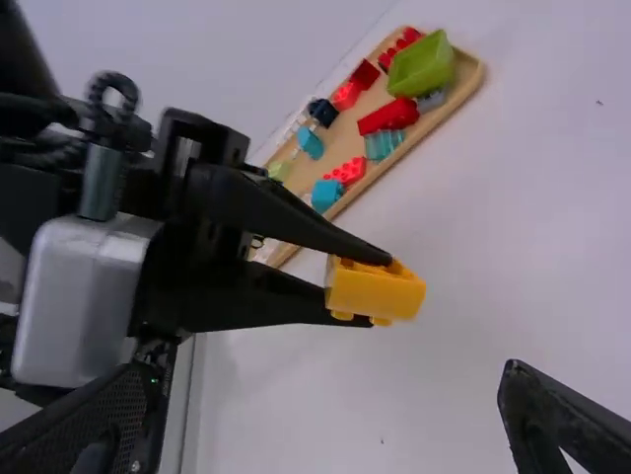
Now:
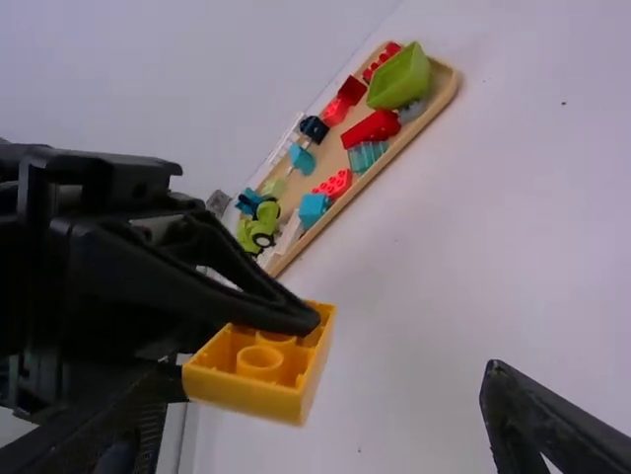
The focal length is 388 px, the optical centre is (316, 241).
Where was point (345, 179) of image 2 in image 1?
[360, 166]
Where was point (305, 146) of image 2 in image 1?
[312, 129]
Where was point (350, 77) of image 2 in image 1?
[364, 61]
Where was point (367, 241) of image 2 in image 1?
[384, 231]
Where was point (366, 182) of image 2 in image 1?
[382, 170]
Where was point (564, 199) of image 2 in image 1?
[599, 201]
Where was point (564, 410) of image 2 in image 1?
on the gripper
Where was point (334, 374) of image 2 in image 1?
[350, 364]
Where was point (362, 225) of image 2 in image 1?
[378, 214]
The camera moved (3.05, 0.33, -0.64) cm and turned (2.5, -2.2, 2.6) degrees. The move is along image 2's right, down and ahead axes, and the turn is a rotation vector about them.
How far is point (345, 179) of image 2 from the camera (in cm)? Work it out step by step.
Same point in image 1: (360, 166)
Lens distortion: small
Corrected for the turn = (360, 166) rotated by (-2.5, 2.2, -2.6) degrees = (372, 181)
Disparity in x = 372 − 345 = 27 px
Pixels from centre = 372 − 316 = 56 px
Depth = (focal length × move right − pixels from centre × move ahead) / disparity = (388 × 3.05 − 56 × (-0.64)) / 27 = (1183.4 − (-35.84)) / 27 = 1219.24 / 27 = 45.2 cm
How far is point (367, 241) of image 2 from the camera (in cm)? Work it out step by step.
Same point in image 1: (384, 231)
Lens distortion: small
Corrected for the turn = (384, 231) rotated by (-2.5, 2.2, -2.6) degrees = (399, 244)
Disparity in x = 399 − 367 = 32 px
Pixels from centre = 399 − 316 = 83 px
Depth = (focal length × move right − pixels from centre × move ahead) / disparity = (388 × 3.05 − 83 × (-0.64)) / 32 = (1183.4 − (-53.12)) / 32 = 1236.52 / 32 = 38.6 cm
